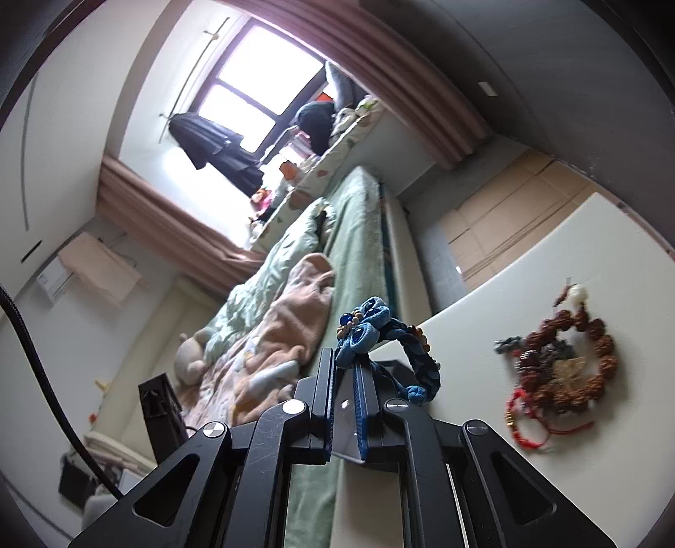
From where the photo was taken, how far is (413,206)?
5.244 feet

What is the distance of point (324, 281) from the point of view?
0.66 m

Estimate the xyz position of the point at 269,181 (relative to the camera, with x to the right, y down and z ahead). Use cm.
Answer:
(-75.1, -113.3, 247.3)

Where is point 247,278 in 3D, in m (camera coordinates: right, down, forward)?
(-0.805, -0.101, 2.139)

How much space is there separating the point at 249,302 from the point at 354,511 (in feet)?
3.51

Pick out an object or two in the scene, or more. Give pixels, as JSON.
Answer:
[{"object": "brown bead bracelet", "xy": [578, 363]}, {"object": "blue woven bracelet", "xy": [380, 333]}]

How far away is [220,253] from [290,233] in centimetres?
121.7

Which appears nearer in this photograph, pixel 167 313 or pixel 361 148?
pixel 361 148

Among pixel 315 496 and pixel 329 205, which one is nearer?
pixel 315 496

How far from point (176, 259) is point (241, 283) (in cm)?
66.9

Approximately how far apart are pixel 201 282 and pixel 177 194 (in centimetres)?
85.9

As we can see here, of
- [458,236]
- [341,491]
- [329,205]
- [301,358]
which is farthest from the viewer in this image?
[329,205]

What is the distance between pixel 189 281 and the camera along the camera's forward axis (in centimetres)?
226.0

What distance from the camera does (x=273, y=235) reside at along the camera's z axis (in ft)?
6.43

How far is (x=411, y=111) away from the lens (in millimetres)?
1162

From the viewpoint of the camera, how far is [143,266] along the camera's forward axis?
2035 millimetres

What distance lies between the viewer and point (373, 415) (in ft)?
0.25

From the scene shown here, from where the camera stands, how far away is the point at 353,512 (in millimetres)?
218
